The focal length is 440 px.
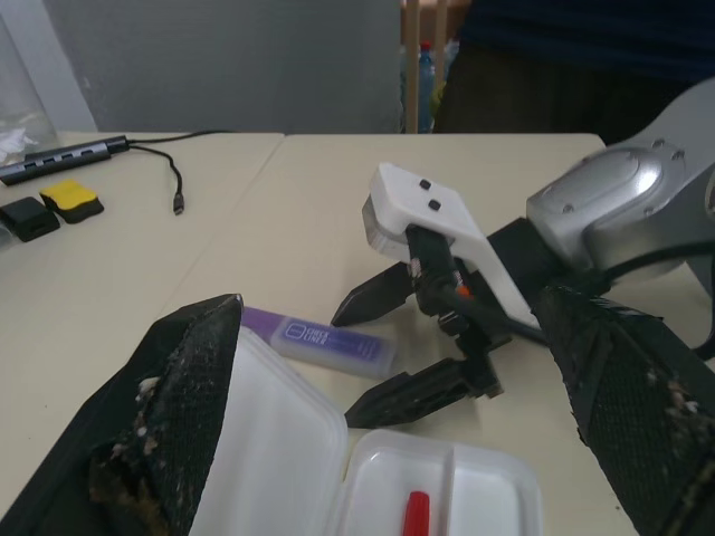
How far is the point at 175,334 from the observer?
7.3 cm

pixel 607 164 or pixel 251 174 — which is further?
pixel 251 174

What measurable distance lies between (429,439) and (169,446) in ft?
0.654

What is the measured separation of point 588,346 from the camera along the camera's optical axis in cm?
8.2

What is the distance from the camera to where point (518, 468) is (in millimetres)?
227

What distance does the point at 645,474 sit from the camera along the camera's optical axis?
0.067 metres

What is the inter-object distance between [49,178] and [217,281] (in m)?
0.352

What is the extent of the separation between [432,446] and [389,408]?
0.036m

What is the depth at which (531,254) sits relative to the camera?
221 millimetres

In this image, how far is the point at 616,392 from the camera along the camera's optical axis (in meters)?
0.073

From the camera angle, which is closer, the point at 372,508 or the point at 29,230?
the point at 372,508

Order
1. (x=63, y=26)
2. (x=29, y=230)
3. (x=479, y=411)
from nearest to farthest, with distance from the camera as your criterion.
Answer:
(x=479, y=411), (x=29, y=230), (x=63, y=26)

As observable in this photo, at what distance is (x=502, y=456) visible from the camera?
0.233 metres

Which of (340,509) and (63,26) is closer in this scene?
(340,509)

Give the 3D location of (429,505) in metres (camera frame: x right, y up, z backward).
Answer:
(0.034, -0.112, -0.209)

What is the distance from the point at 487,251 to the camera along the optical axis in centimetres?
20.2

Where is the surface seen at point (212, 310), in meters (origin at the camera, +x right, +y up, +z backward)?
(-0.028, -0.008, -0.086)

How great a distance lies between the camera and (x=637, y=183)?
0.649ft

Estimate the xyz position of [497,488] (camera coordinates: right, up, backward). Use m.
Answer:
(0.071, -0.110, -0.222)

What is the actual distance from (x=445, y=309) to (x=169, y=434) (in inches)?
5.12

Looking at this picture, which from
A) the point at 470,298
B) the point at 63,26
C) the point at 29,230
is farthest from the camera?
the point at 63,26

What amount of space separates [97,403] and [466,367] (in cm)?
17.3

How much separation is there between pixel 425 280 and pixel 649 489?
0.368ft
